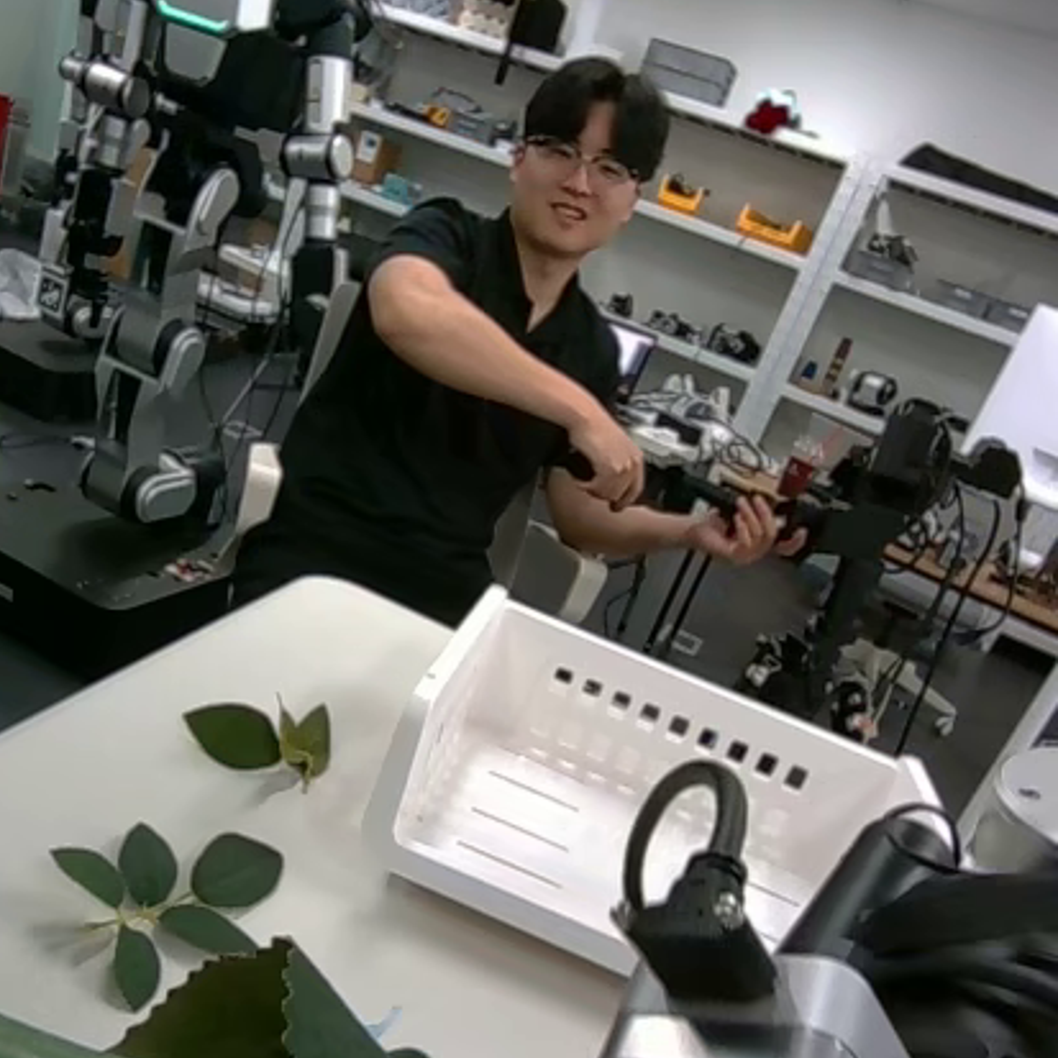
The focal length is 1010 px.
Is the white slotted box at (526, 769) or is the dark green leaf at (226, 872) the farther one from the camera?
The white slotted box.
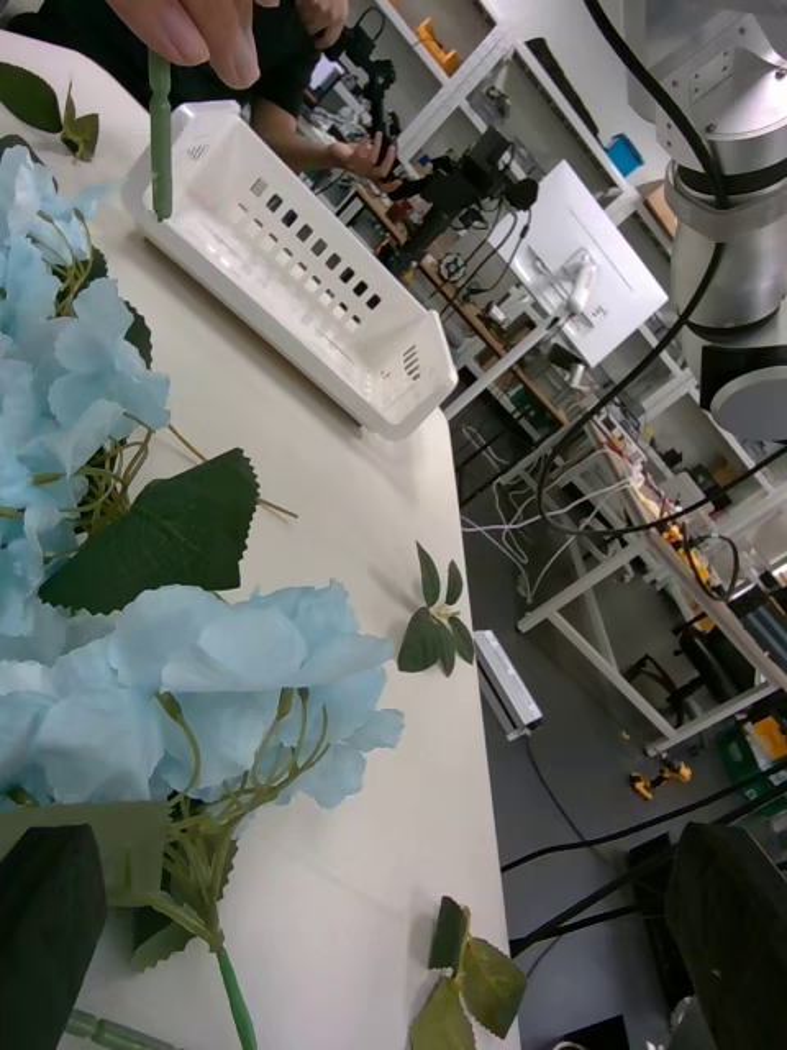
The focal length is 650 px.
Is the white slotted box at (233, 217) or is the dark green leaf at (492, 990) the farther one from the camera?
The white slotted box.
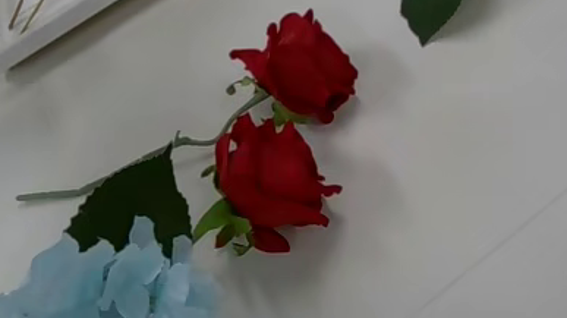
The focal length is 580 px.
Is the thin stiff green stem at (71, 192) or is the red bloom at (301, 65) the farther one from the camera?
The thin stiff green stem.
